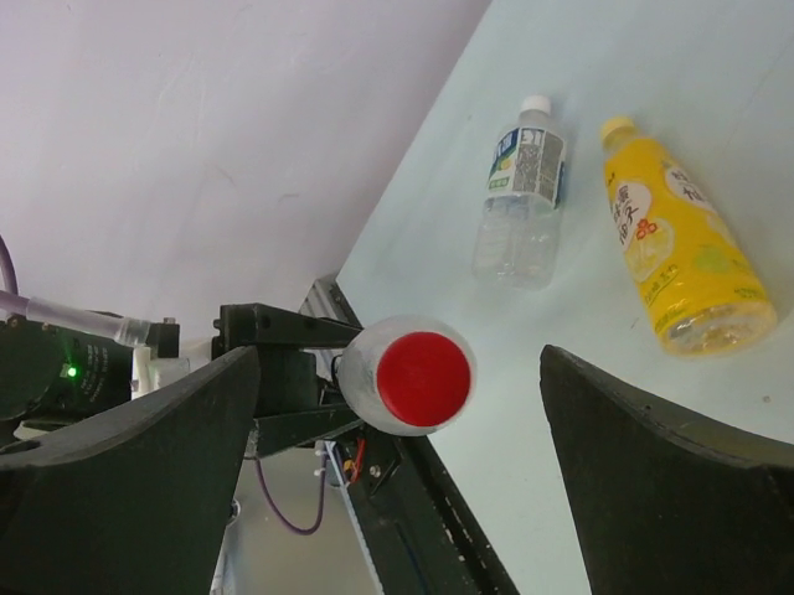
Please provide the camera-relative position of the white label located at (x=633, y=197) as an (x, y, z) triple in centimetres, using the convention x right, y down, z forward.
(17.1, -7.6, 35.8)
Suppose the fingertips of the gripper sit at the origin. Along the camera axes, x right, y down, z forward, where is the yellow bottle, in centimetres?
(18.4, -1.8, 14.2)
